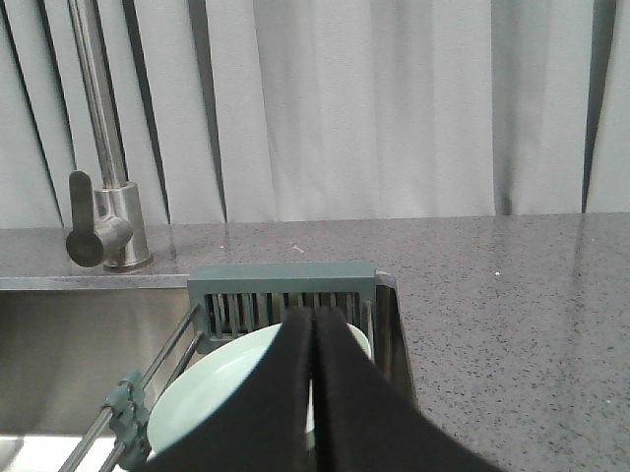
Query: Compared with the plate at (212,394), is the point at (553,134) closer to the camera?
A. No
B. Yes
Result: A. No
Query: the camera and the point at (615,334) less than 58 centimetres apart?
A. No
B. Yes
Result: B. Yes
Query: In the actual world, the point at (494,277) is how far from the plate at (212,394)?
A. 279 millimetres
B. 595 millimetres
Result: A. 279 millimetres
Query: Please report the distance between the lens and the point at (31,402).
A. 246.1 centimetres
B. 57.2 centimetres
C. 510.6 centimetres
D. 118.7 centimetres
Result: B. 57.2 centimetres
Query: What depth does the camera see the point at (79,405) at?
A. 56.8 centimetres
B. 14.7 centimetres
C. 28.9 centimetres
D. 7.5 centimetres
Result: A. 56.8 centimetres
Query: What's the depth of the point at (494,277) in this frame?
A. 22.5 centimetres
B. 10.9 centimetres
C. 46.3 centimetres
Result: C. 46.3 centimetres
